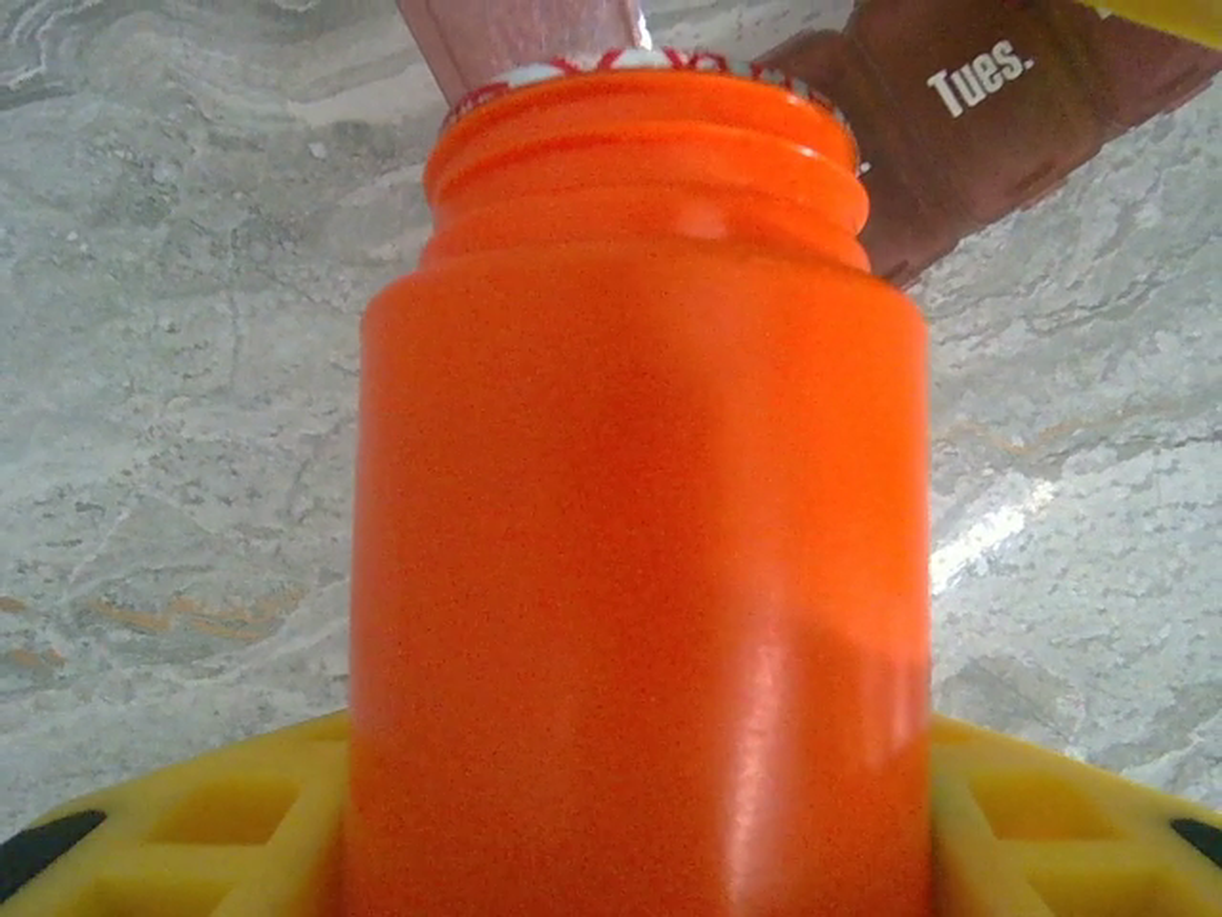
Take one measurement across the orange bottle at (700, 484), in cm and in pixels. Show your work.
Actual size ≈ 5.0 cm
Endpoints: (358, 484), (925, 484)
Size in pixels = 925 - 358 = 567 px
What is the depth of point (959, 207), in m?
0.112
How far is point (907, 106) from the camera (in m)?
0.110
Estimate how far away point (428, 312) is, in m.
0.060
